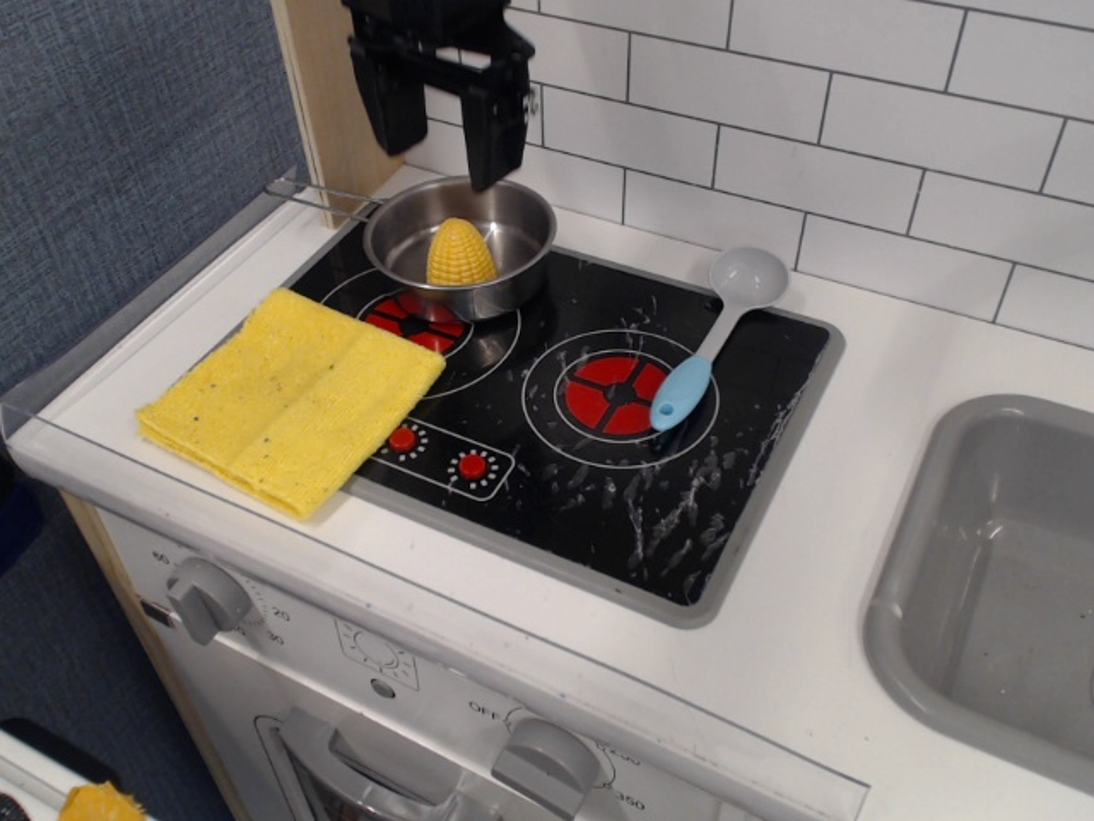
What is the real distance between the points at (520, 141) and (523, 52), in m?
0.051
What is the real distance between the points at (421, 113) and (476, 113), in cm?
7.2
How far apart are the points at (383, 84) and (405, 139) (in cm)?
3.1
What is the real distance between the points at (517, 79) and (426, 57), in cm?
5.7
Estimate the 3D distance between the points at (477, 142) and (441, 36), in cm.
4.4
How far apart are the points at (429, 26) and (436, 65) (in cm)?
2.7
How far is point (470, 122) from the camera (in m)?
0.429
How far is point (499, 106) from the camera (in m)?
0.425
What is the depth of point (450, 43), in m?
0.416
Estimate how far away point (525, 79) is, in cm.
43.0
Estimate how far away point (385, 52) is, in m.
0.456
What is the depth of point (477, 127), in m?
0.428
